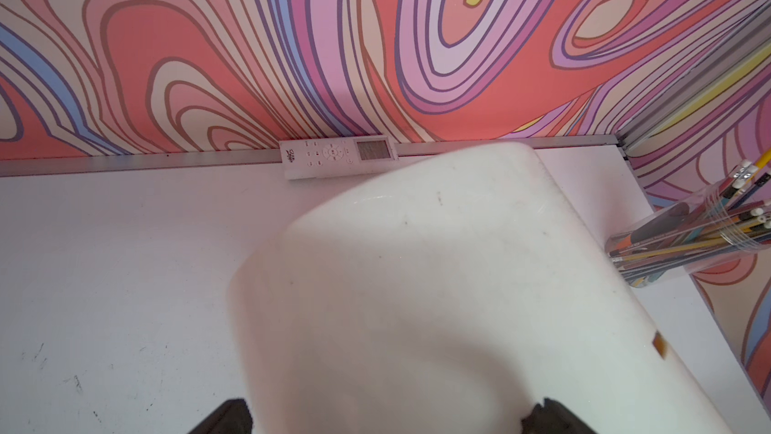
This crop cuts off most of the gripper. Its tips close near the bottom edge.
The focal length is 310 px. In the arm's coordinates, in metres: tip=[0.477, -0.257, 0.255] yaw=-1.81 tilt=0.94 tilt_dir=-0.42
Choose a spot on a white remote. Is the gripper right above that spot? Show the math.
White remote: at (327, 157)
Where the gripper would land: (385, 417)
Error right in the image ≈ -0.027 m
Error up in the image ≈ 0.272 m
Image right, in the arm's axes = (cos(yaw), sin(yaw)) = (cos(-1.81), sin(-1.81)) = (-0.237, -0.972)
Image up, in the arm's axes = (-sin(yaw), cos(yaw)) = (0.972, -0.237)
Move = error right × image right + error up × image up = -0.027 × (-0.237, -0.972) + 0.272 × (0.972, -0.237) = (0.271, -0.038) m
Goal = tip + move = (0.477, -0.257) + (0.271, -0.038) = (0.748, -0.295) m
Distance to move = √(0.271² + (-0.038)²) = 0.274 m
Lined up (within 0.02 m)? 0.274 ≥ 0.02, so no
